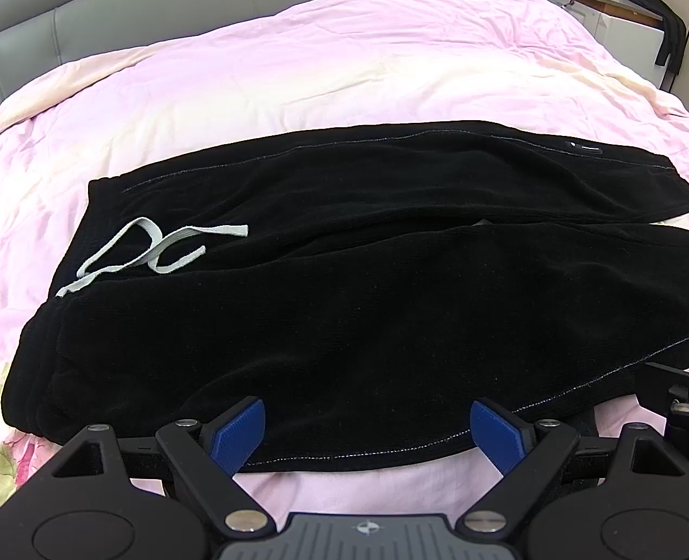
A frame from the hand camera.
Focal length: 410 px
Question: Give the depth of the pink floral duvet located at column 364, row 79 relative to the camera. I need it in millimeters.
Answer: Its depth is about 648 mm.

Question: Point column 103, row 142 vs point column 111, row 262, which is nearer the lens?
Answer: The nearer one is point column 111, row 262.

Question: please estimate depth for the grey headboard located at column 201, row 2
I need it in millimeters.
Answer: Roughly 913 mm.

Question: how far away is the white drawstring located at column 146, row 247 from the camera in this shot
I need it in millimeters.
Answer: That's 418 mm.

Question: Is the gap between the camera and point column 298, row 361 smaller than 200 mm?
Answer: nope

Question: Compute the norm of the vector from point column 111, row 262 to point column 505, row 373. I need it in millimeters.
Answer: I get 404 mm.

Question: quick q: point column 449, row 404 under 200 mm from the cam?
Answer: nope

